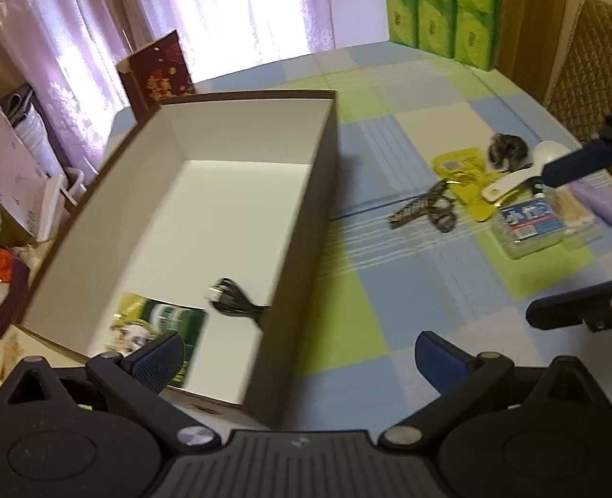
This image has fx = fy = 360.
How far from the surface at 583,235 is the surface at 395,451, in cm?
~44 cm
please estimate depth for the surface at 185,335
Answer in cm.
Its depth is about 34 cm.
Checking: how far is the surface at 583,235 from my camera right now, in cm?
About 34 cm from the camera.
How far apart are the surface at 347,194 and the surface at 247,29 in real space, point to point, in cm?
The distance is about 130 cm.
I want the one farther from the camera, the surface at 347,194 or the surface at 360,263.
Farther: the surface at 347,194
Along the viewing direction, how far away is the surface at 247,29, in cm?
133 cm from the camera.
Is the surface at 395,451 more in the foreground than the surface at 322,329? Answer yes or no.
Yes
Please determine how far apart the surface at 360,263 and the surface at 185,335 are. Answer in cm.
About 20 cm.
